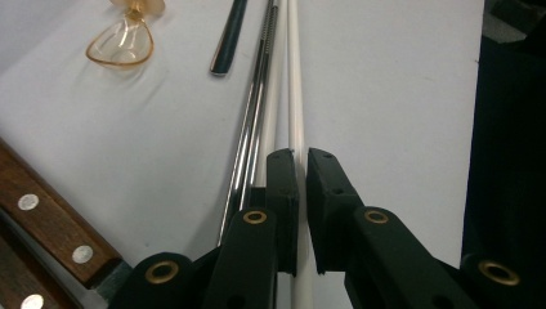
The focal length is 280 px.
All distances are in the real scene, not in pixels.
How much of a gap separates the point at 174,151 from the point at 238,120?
3.4 centimetres

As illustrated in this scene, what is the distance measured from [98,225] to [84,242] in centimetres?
1.2

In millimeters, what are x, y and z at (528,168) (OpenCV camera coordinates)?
(203, 10, 220)

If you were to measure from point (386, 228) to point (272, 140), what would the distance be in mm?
68

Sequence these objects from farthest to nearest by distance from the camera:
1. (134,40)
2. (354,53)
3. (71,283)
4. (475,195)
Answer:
(475,195), (354,53), (134,40), (71,283)

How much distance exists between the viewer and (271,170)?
0.09m

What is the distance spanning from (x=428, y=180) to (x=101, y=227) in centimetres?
14.9

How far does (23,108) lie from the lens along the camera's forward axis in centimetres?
12.3

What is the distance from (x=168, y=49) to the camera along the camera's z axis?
149 millimetres

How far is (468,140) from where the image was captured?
155 millimetres

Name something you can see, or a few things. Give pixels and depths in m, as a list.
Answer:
- white chopstick [294,77]: 0.148 m
- wooden-handled knife [45,225]: 0.096 m

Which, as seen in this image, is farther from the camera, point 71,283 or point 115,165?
point 115,165

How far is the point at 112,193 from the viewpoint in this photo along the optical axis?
4.48 inches

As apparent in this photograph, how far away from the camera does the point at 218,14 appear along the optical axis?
0.540 feet

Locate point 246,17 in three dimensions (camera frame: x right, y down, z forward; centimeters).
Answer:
(-1.6, -8.3, 16.7)

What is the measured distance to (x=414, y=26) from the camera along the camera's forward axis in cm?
18.8

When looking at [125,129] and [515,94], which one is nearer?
[125,129]

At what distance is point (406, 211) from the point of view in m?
0.13
